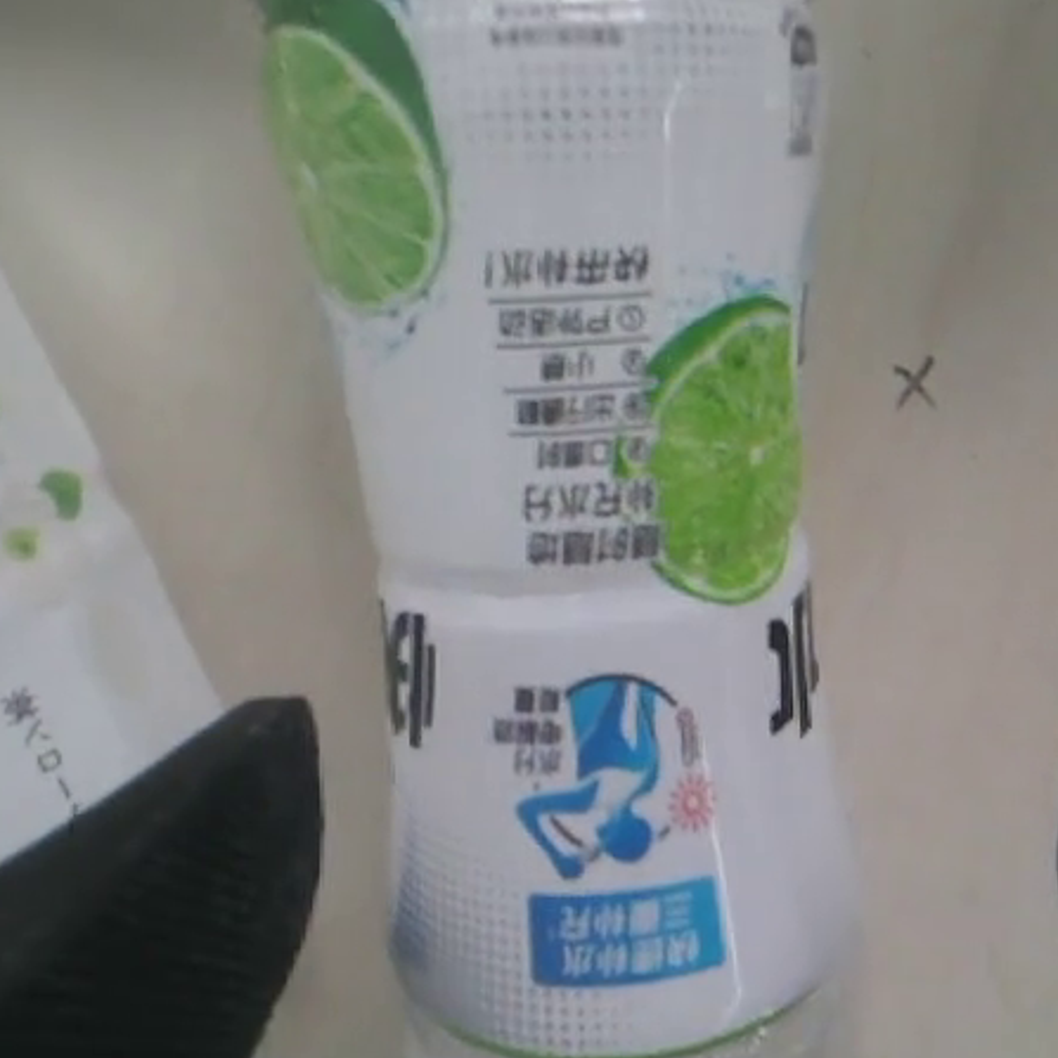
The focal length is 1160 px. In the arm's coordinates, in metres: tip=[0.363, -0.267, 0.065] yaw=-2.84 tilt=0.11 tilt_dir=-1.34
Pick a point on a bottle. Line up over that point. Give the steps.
Bottle: pixel (547, 164)
Where the gripper would land: (705, 704)
Offset right in the image ≈ -0.017 m
Offset up in the image ≈ 0.063 m
Image right, in the arm's axes = (cos(yaw), sin(yaw)) = (cos(-2.84), sin(-2.84)) = (-0.955, -0.297)
Image up, in the arm's axes = (-sin(yaw), cos(yaw)) = (0.297, -0.955)
Move = offset right * image right + offset up * image up = -0.017 * (-0.955, -0.297) + 0.063 * (0.297, -0.955) = (0.035, -0.055) m
New position = tip + move = (0.363, -0.267) + (0.035, -0.055) = (0.398, -0.322) m
Distance to move = sqrt(0.035^2 + (-0.055)^2) = 0.065 m
Lined up before the move (within 0.02 m)? 0.065 >= 0.02, so no
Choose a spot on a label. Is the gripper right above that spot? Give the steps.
Label: pixel (628, 874)
Where the gripper would land: (705, 704)
Offset right in the image ≈ -0.010 m
Offset up in the image ≈ -0.019 m
Image right, in the arm's axes = (cos(yaw), sin(yaw)) = (cos(-2.84), sin(-2.84)) = (-0.955, -0.297)
Image up, in the arm's axes = (-sin(yaw), cos(yaw)) = (0.297, -0.955)
Move = offset right * image right + offset up * image up = -0.010 * (-0.955, -0.297) + (-0.019) * (0.297, -0.955) = (0.004, 0.021) m
New position = tip + move = (0.363, -0.267) + (0.004, 0.021) = (0.367, -0.246) m
Distance to move = sqrt(0.004^2 + 0.021^2) = 0.021 m
Lined up (within 0.02 m)? 0.021 >= 0.02, so no
